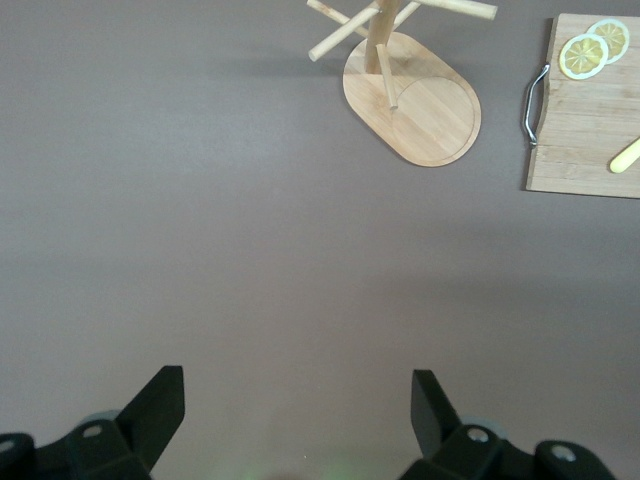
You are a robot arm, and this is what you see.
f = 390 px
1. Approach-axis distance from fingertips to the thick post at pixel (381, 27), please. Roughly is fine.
Roughly 0.25 meters ahead of the tips.
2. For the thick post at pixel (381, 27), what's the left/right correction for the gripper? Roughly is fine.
0.07 meters right or so.
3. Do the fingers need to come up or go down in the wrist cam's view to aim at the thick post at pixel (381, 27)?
Up, in the image.
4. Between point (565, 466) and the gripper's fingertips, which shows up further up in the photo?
The gripper's fingertips are further up in the photo.
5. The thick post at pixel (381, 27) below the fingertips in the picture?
No.
